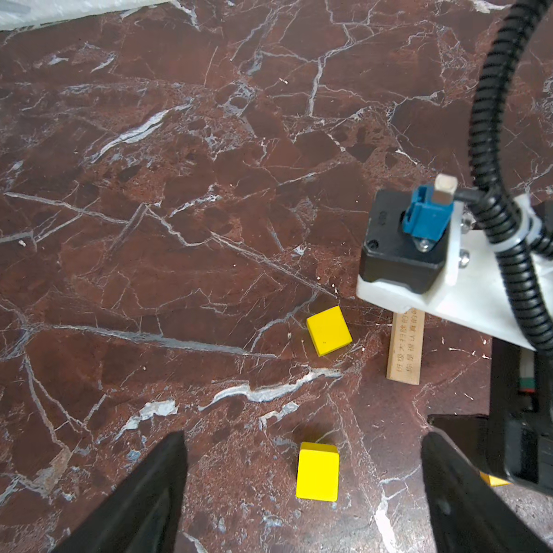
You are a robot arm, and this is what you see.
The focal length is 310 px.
need width of the yellow cube at (x=320, y=457)
(Unit: cm) Number only. 3.0
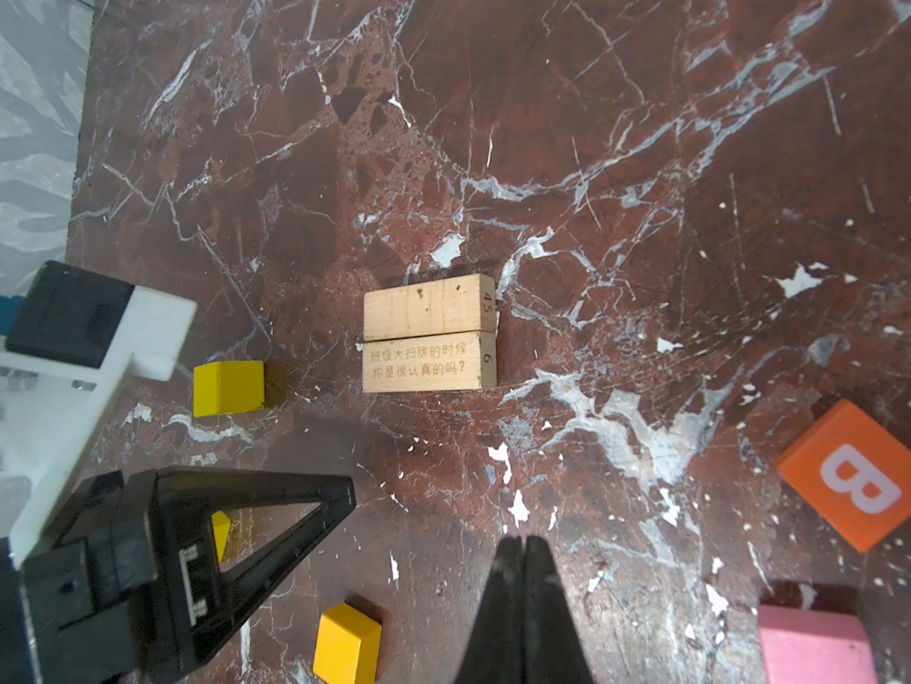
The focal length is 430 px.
need width of the tan plank at (x=451, y=305)
(Unit: cm) Number only. 2.5
